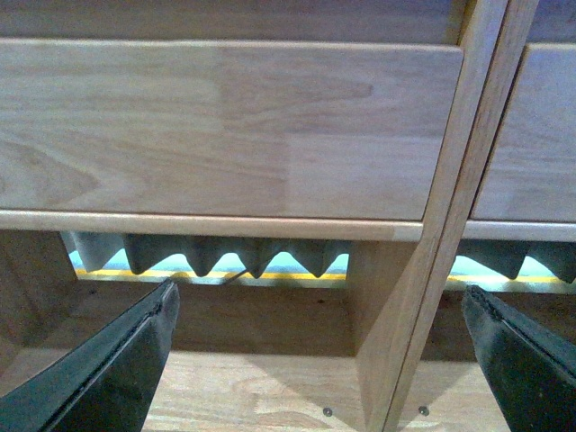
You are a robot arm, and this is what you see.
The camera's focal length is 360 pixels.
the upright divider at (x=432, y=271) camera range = 342 mm.
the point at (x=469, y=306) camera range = 99 mm.
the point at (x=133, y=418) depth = 79 mm.
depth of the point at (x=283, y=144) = 277 mm.
